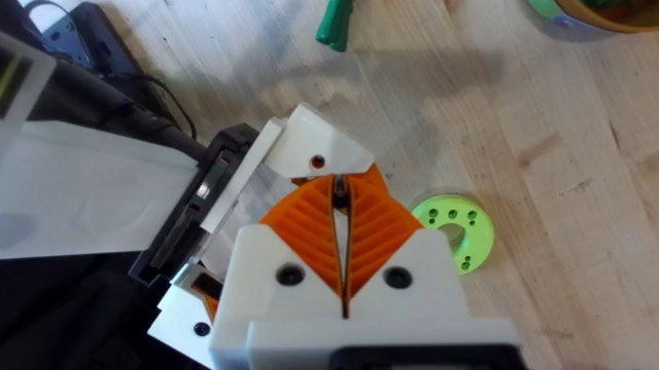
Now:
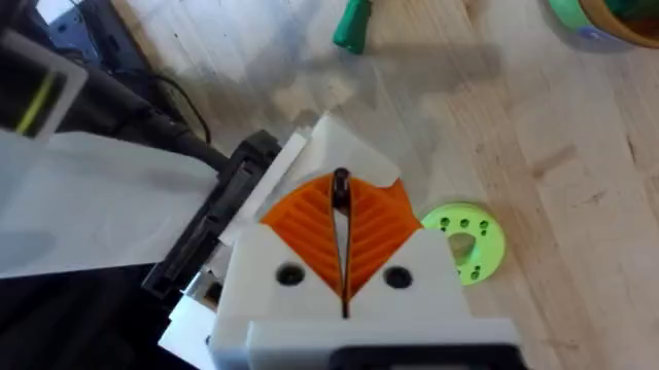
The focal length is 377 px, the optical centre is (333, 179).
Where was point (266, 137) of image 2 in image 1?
[246, 129]
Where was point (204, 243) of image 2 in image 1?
[187, 231]
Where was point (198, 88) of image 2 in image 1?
[188, 90]
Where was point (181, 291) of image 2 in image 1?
[170, 281]
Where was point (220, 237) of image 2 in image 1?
[202, 225]
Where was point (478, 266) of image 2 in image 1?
[468, 257]
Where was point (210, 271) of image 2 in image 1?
[199, 263]
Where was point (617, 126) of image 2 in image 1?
[599, 114]
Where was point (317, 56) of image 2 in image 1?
[302, 54]
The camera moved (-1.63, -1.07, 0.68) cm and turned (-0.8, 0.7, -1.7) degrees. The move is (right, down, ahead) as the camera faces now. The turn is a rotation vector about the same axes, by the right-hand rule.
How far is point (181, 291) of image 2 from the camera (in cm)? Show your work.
In image 1: (170, 281)
Lens distortion: small
With the camera's turn undone = (170, 281) rotated by (0.8, -0.7, 1.7) degrees = (162, 271)
Disparity in y = 271 - 291 = -20 px
Pixels from centre = 271 - 179 = 92 px
Depth = (focal length × move down - pixels from centre × move ahead) / disparity = (377 × (-1.07) - 92 × 0.68) / (-20) = (-403.39 - 62.56) / (-20) = -465.95 / (-20) = 23.3 cm
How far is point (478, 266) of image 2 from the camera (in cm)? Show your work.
In image 1: (468, 257)
Lens distortion: small
With the camera's turn undone = (468, 257) rotated by (0.8, -0.7, 1.7) degrees = (460, 255)
Disparity in x = 460 - 478 = -18 px
Pixels from centre = 460 - 333 = 127 px
Depth = (focal length × move right - pixels from centre × move ahead) / disparity = (377 × (-1.63) - 127 × 0.68) / (-18) = (-614.51 - 86.36) / (-18) = -700.87 / (-18) = 38.9 cm
